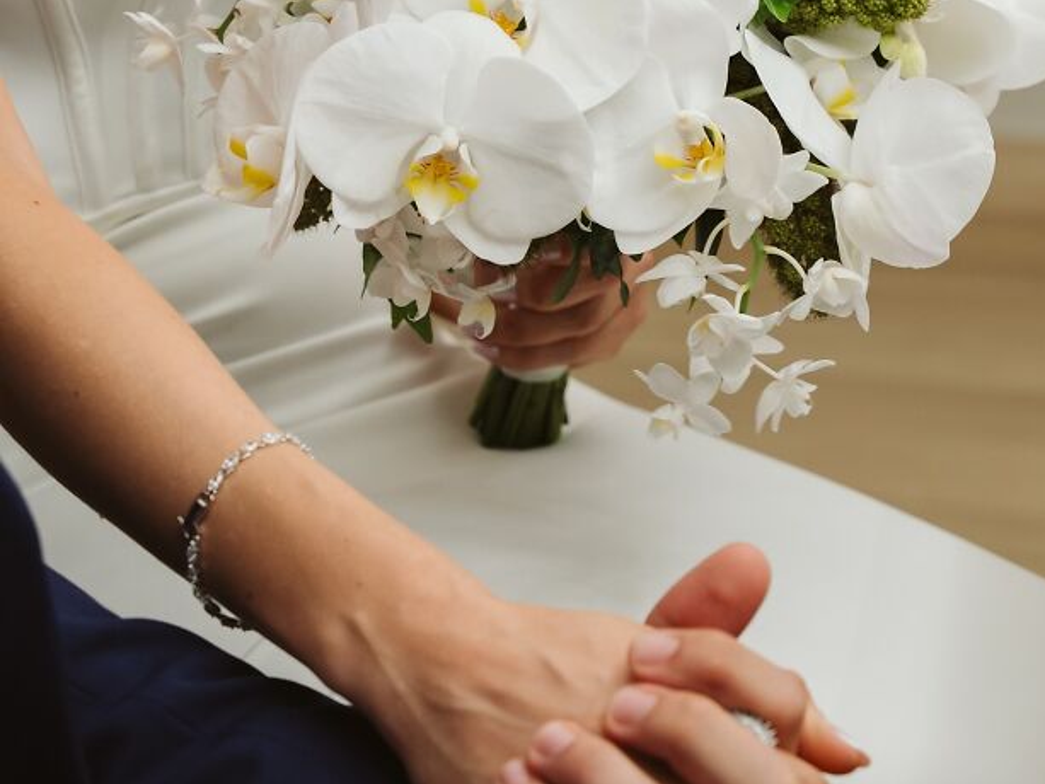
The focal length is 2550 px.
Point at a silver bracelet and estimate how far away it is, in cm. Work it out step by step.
Location: (203, 512)
Edges: (196, 599), (266, 432)
Size in pixels = √((266 - 196)² + (599 - 432)²) = 181 px
Actual size ≈ 5.9 cm
Depth = focal length × actual size / size in pixels = 2550 × 5.9 / 181 = 83.1 cm
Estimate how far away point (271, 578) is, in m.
0.822
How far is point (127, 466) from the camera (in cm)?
83.5
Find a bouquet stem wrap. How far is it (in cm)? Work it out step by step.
Location: (520, 409)
Edges: (471, 423), (565, 396)
Size in pixels = √((565 - 471)² + (423 - 396)²) = 98 px
Actual size ≈ 4.2 cm
Depth = focal length × actual size / size in pixels = 2550 × 4.2 / 98 = 109.3 cm
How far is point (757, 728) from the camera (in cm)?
78.1
